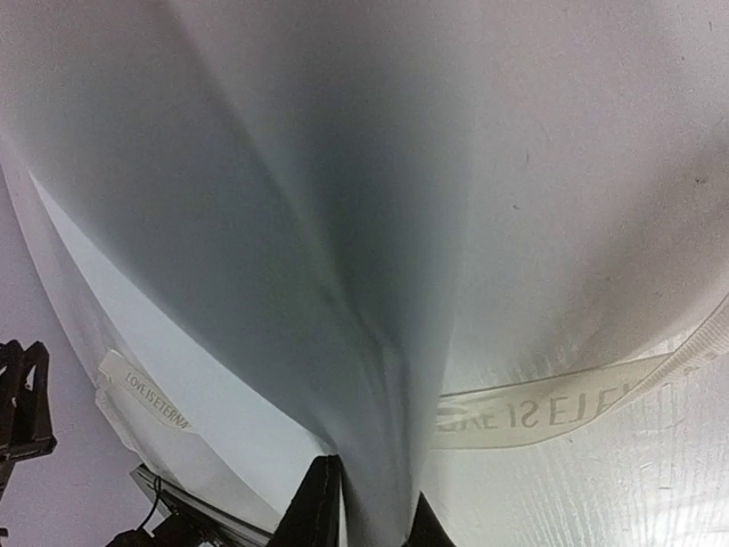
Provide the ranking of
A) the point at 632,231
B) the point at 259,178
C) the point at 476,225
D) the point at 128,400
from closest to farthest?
1. the point at 632,231
2. the point at 476,225
3. the point at 259,178
4. the point at 128,400

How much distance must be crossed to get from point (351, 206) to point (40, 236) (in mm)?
532

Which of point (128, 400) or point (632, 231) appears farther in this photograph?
point (128, 400)

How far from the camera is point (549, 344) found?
10.2 cm

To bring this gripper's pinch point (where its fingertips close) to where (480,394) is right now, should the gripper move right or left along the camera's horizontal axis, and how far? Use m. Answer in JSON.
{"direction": "right", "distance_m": 0.039}

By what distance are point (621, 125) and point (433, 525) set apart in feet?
0.303

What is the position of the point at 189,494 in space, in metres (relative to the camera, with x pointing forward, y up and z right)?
(0.463, -0.311, -0.236)

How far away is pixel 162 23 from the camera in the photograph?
0.433ft

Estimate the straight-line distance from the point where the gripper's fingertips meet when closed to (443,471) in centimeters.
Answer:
7.2

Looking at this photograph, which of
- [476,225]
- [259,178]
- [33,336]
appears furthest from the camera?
[33,336]

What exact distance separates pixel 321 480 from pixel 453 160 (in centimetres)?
8.3

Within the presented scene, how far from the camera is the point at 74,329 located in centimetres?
48.1

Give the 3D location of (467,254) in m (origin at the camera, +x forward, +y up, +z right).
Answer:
(0.106, 0.005, 0.031)

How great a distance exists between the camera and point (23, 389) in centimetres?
22.8

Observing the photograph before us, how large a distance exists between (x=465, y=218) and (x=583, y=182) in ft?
0.108

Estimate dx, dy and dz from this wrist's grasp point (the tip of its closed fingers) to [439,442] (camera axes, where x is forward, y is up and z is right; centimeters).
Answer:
(4.9, -1.5, 3.0)

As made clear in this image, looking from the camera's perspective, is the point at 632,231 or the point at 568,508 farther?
the point at 568,508

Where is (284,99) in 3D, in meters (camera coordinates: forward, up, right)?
(0.118, 0.057, -0.023)

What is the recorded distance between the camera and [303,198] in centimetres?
13.2

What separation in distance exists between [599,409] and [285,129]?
5.31 inches

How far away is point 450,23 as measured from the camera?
3.19 inches

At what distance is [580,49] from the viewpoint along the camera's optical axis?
6.8 centimetres

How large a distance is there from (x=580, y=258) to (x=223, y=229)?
5.39 inches

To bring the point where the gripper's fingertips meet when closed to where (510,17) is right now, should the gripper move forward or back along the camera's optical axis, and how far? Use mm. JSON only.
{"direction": "back", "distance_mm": 20}

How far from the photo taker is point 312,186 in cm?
12.7

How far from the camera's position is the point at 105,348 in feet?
1.279

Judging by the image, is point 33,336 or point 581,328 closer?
point 581,328
